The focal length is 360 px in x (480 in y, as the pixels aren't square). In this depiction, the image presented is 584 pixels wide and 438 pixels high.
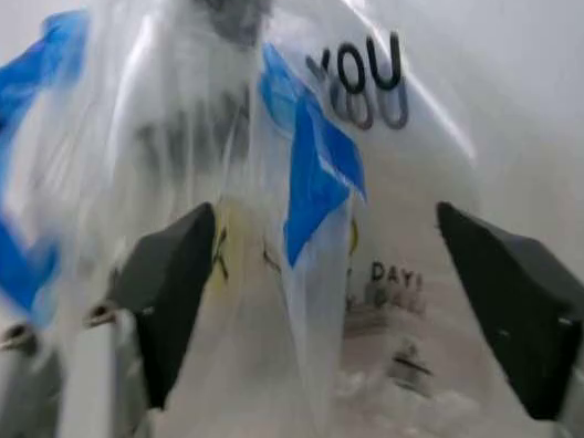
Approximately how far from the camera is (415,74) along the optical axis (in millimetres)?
234

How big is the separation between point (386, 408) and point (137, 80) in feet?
1.09

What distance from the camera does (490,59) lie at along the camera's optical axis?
27.3 centimetres

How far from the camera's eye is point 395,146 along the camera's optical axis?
259 millimetres

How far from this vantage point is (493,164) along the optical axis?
298 mm

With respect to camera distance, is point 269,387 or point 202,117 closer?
point 202,117

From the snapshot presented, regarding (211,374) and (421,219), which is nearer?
(421,219)

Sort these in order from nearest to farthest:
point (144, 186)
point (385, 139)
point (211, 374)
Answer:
point (385, 139)
point (144, 186)
point (211, 374)

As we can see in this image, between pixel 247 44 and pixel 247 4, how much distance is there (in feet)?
0.07

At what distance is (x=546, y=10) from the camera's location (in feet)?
0.83

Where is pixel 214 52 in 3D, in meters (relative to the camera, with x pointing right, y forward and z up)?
(-0.065, 0.298, 0.104)

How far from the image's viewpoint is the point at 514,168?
29.5cm

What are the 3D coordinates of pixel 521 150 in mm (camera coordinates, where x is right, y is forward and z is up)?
(186, 289, 41)

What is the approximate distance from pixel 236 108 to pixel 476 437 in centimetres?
29.5

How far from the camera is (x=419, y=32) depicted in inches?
10.98

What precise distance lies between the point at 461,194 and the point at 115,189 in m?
0.28

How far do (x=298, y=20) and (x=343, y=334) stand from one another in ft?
0.71

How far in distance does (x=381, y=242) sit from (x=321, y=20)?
142 mm

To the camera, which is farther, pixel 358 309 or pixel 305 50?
pixel 358 309

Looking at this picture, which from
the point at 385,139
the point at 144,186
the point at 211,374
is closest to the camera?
the point at 385,139

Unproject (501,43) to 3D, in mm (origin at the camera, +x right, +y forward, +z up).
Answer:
(157, 268, 98)

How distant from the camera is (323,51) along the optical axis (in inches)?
10.59

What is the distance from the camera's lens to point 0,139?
184 millimetres
